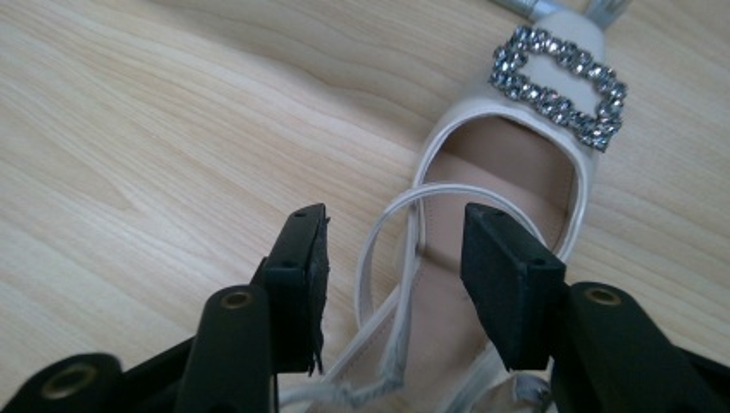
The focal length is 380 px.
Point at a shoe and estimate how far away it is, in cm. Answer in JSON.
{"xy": [519, 141], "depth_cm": 16.1}
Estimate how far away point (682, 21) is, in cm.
18.9
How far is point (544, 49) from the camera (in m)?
0.15
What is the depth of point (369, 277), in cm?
18.6
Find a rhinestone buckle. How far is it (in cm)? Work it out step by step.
Location: (594, 129)
Opposite edges: (503, 47), (620, 119)
Size in pixels = sqrt((620 - 503)**2 + (119 - 47)**2) = 137 px
Actual size ~ 5.5 cm
Depth = focal length * actual size / size in pixels = 380 * 5.5 / 137 = 15.3 cm
